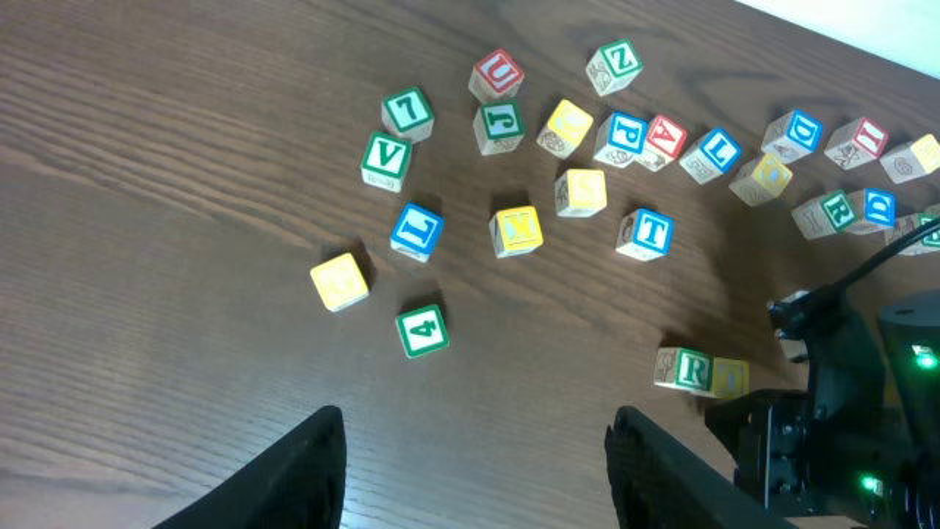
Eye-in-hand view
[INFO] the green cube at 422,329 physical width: 30 mm
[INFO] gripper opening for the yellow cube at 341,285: 31 mm
